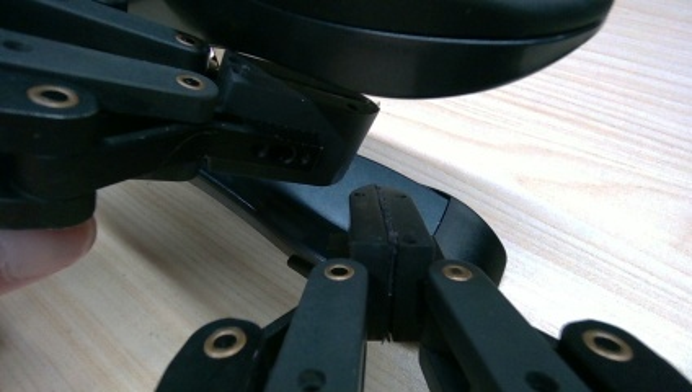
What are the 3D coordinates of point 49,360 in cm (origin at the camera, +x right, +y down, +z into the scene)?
(-8.9, 4.9, 10.6)

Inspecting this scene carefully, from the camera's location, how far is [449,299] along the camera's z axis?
0.063 metres

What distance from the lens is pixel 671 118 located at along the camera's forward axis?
17.0 centimetres

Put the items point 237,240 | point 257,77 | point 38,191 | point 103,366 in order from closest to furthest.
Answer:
point 38,191, point 257,77, point 103,366, point 237,240

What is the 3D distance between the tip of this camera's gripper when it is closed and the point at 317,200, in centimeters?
2.1

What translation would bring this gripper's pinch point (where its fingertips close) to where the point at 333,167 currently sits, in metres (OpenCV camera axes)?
(-0.012, -0.016, -0.016)

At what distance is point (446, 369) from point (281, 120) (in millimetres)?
64

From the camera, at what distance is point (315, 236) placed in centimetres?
10.1

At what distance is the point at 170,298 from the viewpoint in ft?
0.386

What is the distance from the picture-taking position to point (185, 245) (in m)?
0.130

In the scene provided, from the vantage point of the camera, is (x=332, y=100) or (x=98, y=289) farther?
(x=98, y=289)

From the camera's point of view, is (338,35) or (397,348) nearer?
(338,35)

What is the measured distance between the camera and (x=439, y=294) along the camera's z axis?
0.066 m

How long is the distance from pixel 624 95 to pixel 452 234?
6.20 inches

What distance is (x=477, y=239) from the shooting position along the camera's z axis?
9.7cm

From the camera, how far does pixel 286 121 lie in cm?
8.5

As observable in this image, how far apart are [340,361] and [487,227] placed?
69 mm

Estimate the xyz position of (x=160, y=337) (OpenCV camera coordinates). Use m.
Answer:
(-0.057, 0.044, 0.109)

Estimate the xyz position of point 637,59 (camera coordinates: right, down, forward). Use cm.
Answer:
(16.9, -7.9, 20.3)

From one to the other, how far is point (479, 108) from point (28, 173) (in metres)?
0.175

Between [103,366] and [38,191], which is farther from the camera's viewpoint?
[103,366]

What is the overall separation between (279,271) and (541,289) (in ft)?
0.288

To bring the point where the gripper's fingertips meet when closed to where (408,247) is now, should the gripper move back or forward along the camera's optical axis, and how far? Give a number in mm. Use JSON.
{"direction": "back", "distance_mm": 37}

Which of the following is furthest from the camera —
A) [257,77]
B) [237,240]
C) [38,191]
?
[237,240]

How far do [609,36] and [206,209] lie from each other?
257mm

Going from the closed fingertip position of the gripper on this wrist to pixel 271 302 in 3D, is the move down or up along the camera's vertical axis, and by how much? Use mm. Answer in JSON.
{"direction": "down", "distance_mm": 26}

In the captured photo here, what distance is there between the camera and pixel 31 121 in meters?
0.051
